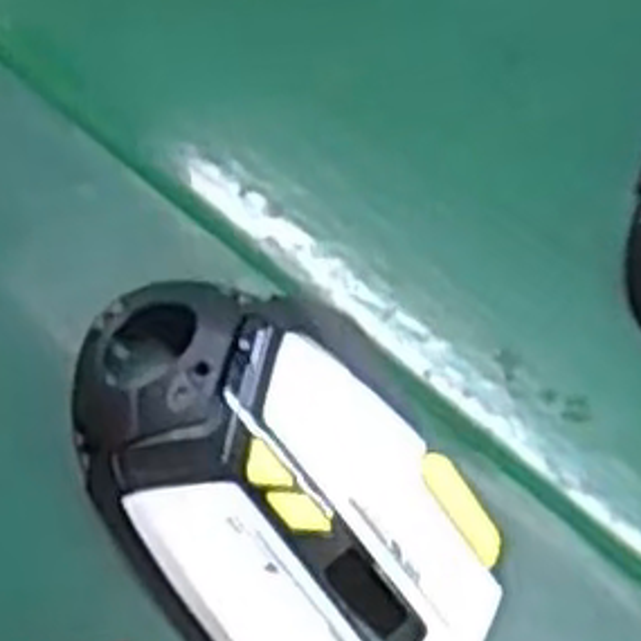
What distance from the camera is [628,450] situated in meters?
0.371

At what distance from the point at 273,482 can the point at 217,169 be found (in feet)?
0.365

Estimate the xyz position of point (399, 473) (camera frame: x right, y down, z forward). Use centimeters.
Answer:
(1.7, 3.3, 32.6)

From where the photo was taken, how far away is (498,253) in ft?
1.292

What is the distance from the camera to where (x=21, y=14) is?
0.424m

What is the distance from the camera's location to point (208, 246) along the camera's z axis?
388mm

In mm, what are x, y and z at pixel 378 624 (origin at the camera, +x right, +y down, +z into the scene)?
(12, 65, 326)

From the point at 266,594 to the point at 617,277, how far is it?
128 millimetres

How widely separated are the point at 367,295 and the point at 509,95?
0.252ft

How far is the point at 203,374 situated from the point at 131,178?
0.084 meters

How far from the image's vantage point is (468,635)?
33.0 centimetres

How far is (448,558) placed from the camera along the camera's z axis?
329mm

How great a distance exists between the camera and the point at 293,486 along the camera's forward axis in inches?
12.69

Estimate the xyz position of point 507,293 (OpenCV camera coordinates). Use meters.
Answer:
(0.049, -0.007, 0.388)

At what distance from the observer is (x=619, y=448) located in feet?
1.219

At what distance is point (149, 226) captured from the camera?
39.2 cm
